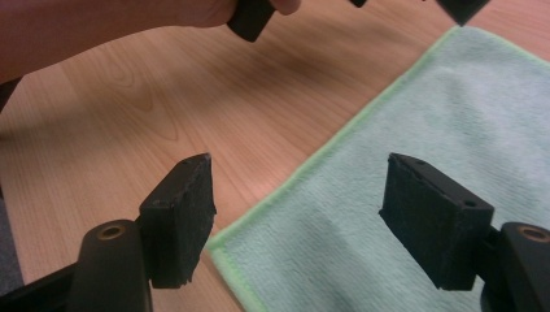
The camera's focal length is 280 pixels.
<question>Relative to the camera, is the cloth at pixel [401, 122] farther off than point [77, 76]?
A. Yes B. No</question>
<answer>B.</answer>
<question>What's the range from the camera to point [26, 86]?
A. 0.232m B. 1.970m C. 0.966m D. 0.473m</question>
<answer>A.</answer>
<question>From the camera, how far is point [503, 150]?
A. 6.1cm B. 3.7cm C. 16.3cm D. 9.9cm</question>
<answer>C.</answer>
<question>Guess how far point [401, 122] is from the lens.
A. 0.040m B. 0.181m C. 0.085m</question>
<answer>B.</answer>
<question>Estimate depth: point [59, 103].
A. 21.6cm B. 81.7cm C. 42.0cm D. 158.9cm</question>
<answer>A.</answer>
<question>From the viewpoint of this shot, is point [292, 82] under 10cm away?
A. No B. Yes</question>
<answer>A.</answer>
